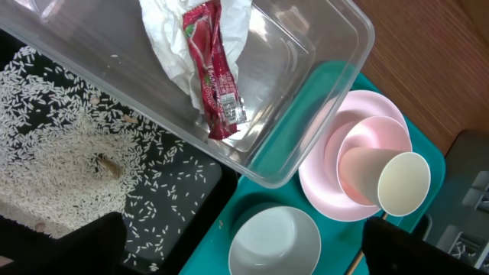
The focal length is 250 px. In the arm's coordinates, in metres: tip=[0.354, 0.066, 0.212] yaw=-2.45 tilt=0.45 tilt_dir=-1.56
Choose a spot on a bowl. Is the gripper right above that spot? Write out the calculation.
Bowl: pixel (276, 244)
Where the gripper would land: (192, 145)
Offset right in the image ≈ 0.112 m
Offset up in the image ≈ -0.142 m
Image right, in the arm's axes = (cos(yaw), sin(yaw)) = (cos(-2.45), sin(-2.45)) = (-0.770, -0.638)
Image up, in the arm's axes = (-sin(yaw), cos(yaw)) = (0.638, -0.770)
Move = offset right * image right + offset up * image up = 0.112 * (-0.770, -0.638) + (-0.142) * (0.638, -0.770) = (-0.177, 0.038) m
New position = tip + move = (0.354, 0.066) + (-0.177, 0.038) = (0.177, 0.104) m
Length of the move = sqrt((-0.177)^2 + 0.038^2) = 0.181 m
Lined up (within 0.02 m)? 0.181 >= 0.02, so no
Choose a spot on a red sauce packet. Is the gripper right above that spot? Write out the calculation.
Red sauce packet: pixel (225, 111)
Where the gripper would land: (192, 145)
Offset right in the image ≈ 0.031 m
Offset up in the image ≈ 0.042 m
Image right, in the arm's axes = (cos(yaw), sin(yaw)) = (cos(-2.45), sin(-2.45)) = (-0.770, -0.638)
Image up, in the arm's axes = (-sin(yaw), cos(yaw)) = (0.638, -0.770)
Move = offset right * image right + offset up * image up = 0.031 * (-0.770, -0.638) + 0.042 * (0.638, -0.770) = (0.003, -0.052) m
New position = tip + move = (0.354, 0.066) + (0.003, -0.052) = (0.357, 0.014) m
Length of the move = sqrt(0.003^2 + (-0.052)^2) = 0.052 m
Lined up (within 0.02 m)? 0.052 >= 0.02, so no
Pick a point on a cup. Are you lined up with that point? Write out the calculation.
Cup: pixel (386, 173)
Where the gripper would land: (192, 145)
Offset right in the image ≈ 0.199 m
Offset up in the image ≈ -0.022 m
Image right, in the arm's axes = (cos(yaw), sin(yaw)) = (cos(-2.45), sin(-2.45)) = (-0.770, -0.638)
Image up, in the arm's axes = (-sin(yaw), cos(yaw)) = (0.638, -0.770)
Move = offset right * image right + offset up * image up = 0.199 * (-0.770, -0.638) + (-0.022) * (0.638, -0.770) = (-0.167, -0.110) m
New position = tip + move = (0.354, 0.066) + (-0.167, -0.110) = (0.187, -0.044) m
Length of the move = sqrt((-0.167)^2 + (-0.110)^2) = 0.200 m
Lined up (within 0.02 m)? 0.200 >= 0.02, so no
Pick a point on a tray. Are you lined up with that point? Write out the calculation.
Tray: pixel (340, 233)
Where the gripper would land: (192, 145)
Offset right in the image ≈ 0.220 m
Offset up in the image ≈ -0.142 m
Image right, in the arm's axes = (cos(yaw), sin(yaw)) = (cos(-2.45), sin(-2.45)) = (-0.770, -0.638)
Image up, in the arm's axes = (-sin(yaw), cos(yaw)) = (0.638, -0.770)
Move = offset right * image right + offset up * image up = 0.220 * (-0.770, -0.638) + (-0.142) * (0.638, -0.770) = (-0.260, -0.031) m
New position = tip + move = (0.354, 0.066) + (-0.260, -0.031) = (0.094, 0.035) m
Length of the move = sqrt((-0.260)^2 + (-0.031)^2) = 0.262 m
Lined up (within 0.02 m)? 0.262 >= 0.02, so no
